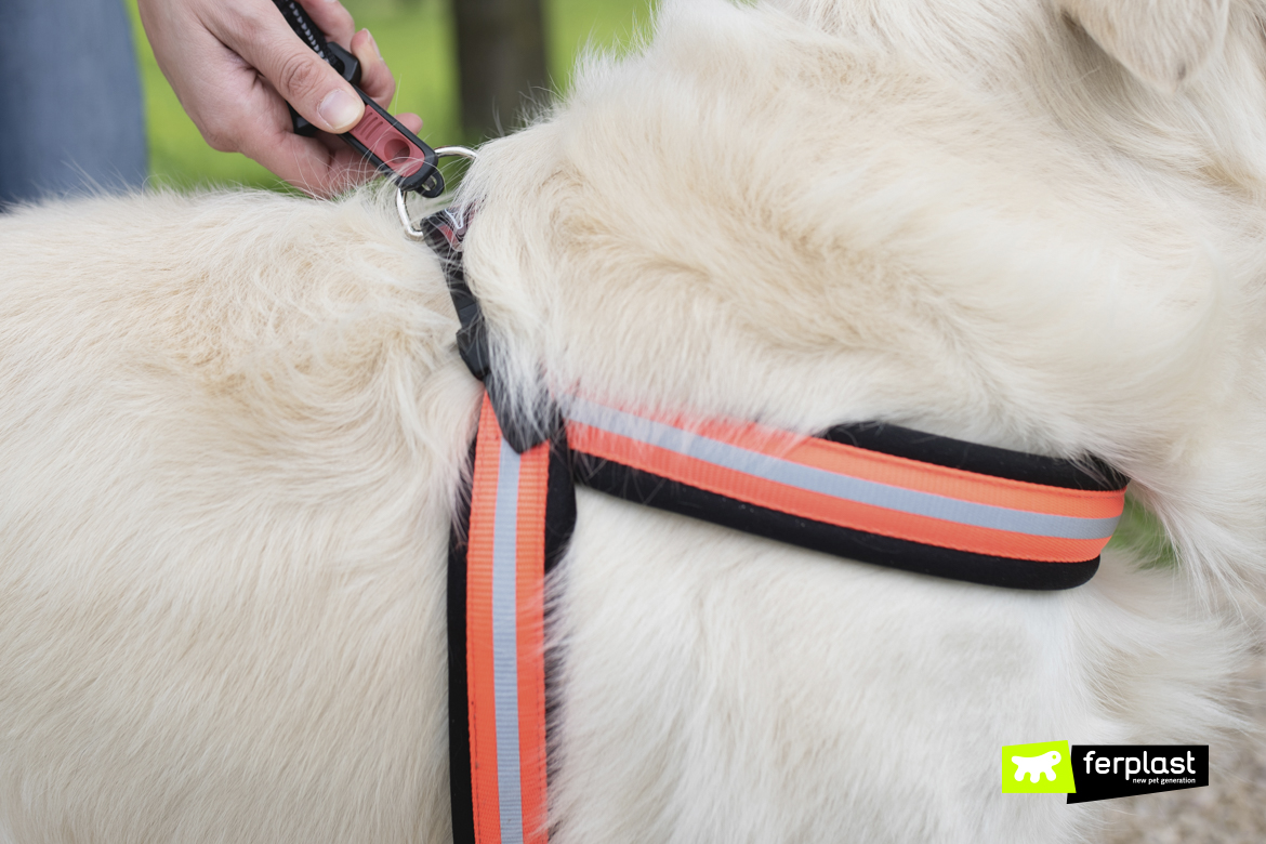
(1) Find the distance between the metal d-ring seen at (405,206) and the camera. (Unit: cm) Leave out the unit.
Solution: 48.5
(2) What's the camera's distance to point (188,698)? (Unit: cm) Leave out the unit.
Solution: 41.8
(3) Along the viewing direction, how far away is point (360,712)? (Unit: cm) Leave out the unit.
Solution: 42.4
